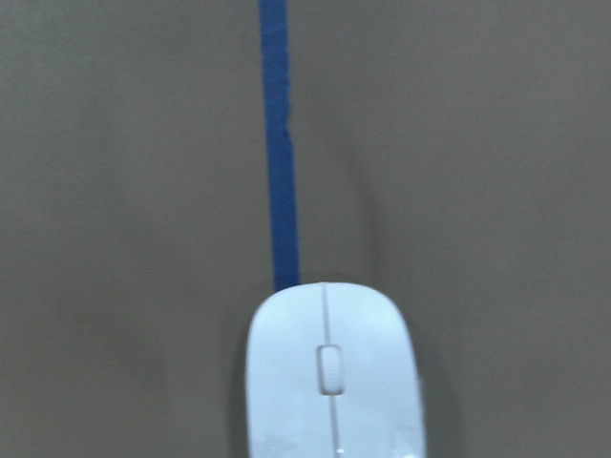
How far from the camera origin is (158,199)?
0.17 meters

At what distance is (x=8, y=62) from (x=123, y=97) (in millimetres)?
47

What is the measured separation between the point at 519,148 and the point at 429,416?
10.5 cm

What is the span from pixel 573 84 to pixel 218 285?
0.15 meters

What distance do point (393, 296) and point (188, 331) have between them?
0.08 meters

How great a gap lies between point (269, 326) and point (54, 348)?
3.57 inches

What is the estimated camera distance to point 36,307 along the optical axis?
0.17 m

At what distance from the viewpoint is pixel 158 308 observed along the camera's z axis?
0.561 ft

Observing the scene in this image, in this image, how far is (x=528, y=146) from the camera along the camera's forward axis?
0.16 metres

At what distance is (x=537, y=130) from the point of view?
0.16 meters

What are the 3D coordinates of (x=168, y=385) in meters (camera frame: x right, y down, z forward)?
(-0.053, 0.061, 0.173)

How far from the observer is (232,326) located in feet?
0.56

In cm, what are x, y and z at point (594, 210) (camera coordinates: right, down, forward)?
(10.5, -0.7, 16.1)

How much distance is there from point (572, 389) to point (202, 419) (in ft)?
0.46

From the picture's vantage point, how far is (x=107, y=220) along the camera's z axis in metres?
0.17

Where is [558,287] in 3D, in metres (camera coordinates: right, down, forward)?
(0.093, 0.021, 0.163)

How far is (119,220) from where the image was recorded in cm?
16.9

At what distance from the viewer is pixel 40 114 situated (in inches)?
6.60
